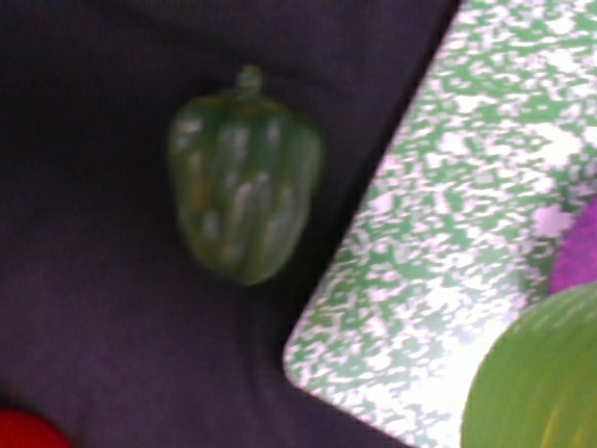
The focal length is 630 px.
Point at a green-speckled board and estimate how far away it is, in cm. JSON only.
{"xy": [485, 179], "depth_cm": 21.5}
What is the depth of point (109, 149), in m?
0.225
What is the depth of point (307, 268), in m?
0.222
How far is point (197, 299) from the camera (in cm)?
22.4
